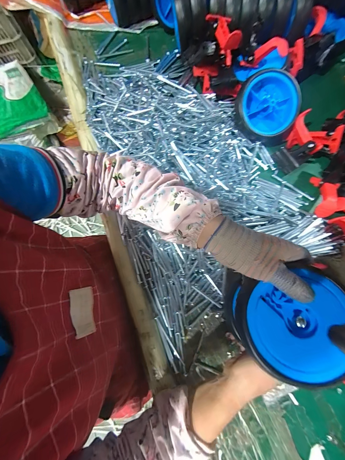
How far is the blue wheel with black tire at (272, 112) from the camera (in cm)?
42.0
